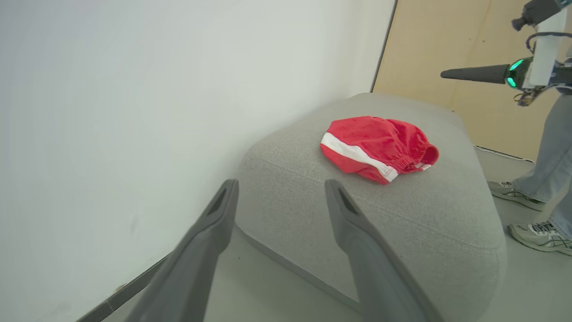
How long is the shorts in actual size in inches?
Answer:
8.7 inches
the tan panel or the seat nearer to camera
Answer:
the seat
